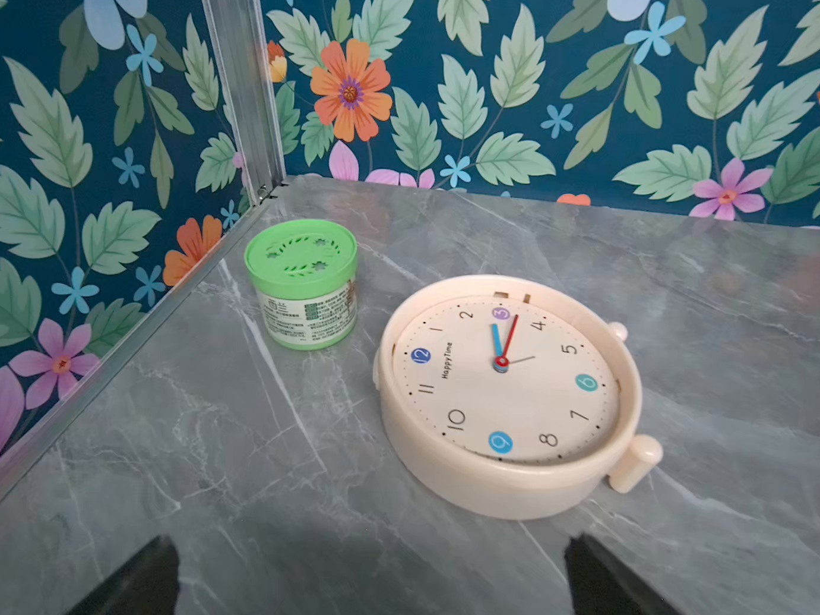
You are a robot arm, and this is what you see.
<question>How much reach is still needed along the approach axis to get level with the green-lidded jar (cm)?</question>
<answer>17.5</answer>
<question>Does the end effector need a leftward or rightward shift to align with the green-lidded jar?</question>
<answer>left</answer>
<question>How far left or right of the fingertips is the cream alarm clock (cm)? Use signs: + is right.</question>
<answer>6.4</answer>
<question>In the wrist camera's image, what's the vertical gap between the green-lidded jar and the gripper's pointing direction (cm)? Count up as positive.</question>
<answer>1.4</answer>
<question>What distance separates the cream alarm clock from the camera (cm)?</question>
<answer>20.3</answer>
